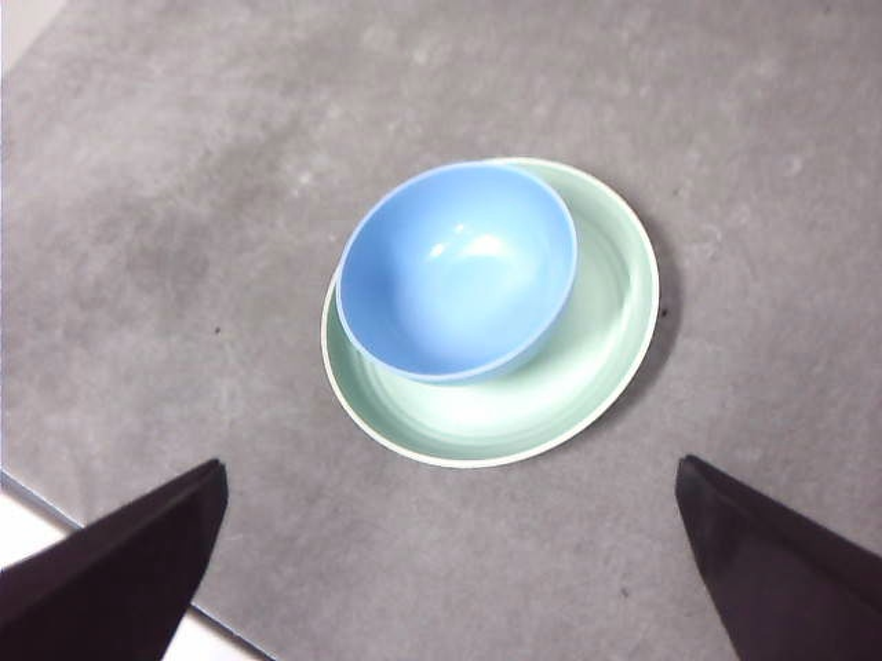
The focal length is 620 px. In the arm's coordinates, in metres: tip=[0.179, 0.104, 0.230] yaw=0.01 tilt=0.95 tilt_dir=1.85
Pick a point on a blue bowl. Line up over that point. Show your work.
Blue bowl: at (458, 269)
Spot straight below the gripper: (607, 606)
Error right in the picture ≈ -0.067 m
Error up in the picture ≈ 0.200 m
Picture right, in the arm's axes = (cos(yaw), sin(yaw)) = (cos(0.01), sin(0.01)) = (1.000, 0.010)
Picture up, in the arm's axes = (-sin(yaw), cos(yaw)) = (-0.010, 1.000)
Move = error right × picture right + error up × picture up = -0.067 × (1.000, 0.010) + 0.200 × (-0.010, 1.000) = (-0.069, 0.199) m
New position = tip + move = (0.179, 0.104) + (-0.069, 0.199) = (0.110, 0.303) m
Distance to move = √((-0.069)² + 0.199²) = 0.211 m
Already lined up (within 0.02 m)? 0.211 ≥ 0.02, so no
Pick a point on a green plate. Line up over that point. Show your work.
Green plate: at (510, 419)
Spot straight below the gripper: (607, 606)
Error right in the picture ≈ -0.040 m
Error up in the picture ≈ 0.096 m
Picture right, in the arm's axes = (cos(yaw), sin(yaw)) = (cos(0.01), sin(0.01)) = (1.000, 0.010)
Picture up, in the arm's axes = (-sin(yaw), cos(yaw)) = (-0.010, 1.000)
Move = error right × picture right + error up × picture up = -0.040 × (1.000, 0.010) + 0.096 × (-0.010, 1.000) = (-0.041, 0.096) m
New position = tip + move = (0.179, 0.104) + (-0.041, 0.096) = (0.138, 0.200) m
Distance to move = √((-0.041)² + 0.096²) = 0.104 m
Already lined up (within 0.02 m)? 0.104 ≥ 0.02, so no
